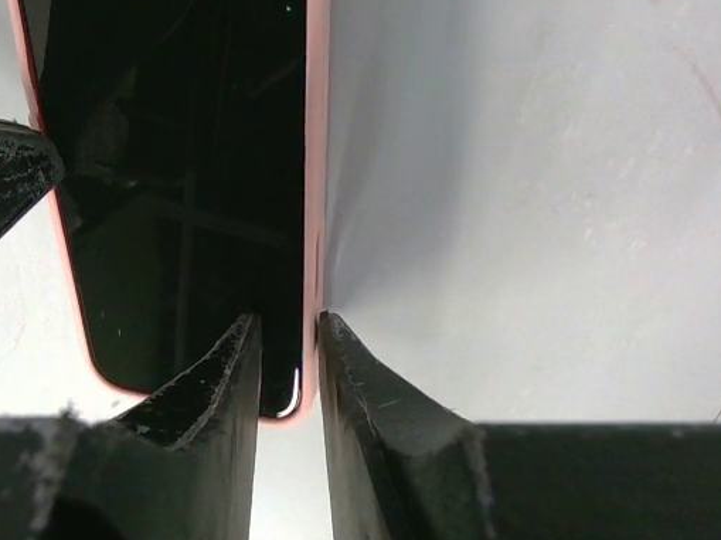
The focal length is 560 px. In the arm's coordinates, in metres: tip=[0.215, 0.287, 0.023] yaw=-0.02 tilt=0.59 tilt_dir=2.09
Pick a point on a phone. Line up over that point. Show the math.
Phone: at (163, 29)
Where the gripper would land: (287, 307)
Offset right in the picture ≈ -0.028 m
Offset up in the picture ≈ 0.070 m
Picture right, in the arm's axes = (cos(yaw), sin(yaw)) = (cos(-0.02), sin(-0.02)) = (1.000, -0.020)
Picture up, in the arm's axes = (-sin(yaw), cos(yaw)) = (0.020, 1.000)
Move = offset right × picture right + offset up × picture up = -0.028 × (1.000, -0.020) + 0.070 × (0.020, 1.000) = (-0.027, 0.071) m
Goal = tip + move = (0.215, 0.287) + (-0.027, 0.071) = (0.188, 0.358) m
Distance to move = √((-0.027)² + 0.071²) = 0.076 m
Lined up to begin with (within 0.02 m)? 0.076 ≥ 0.02, so no
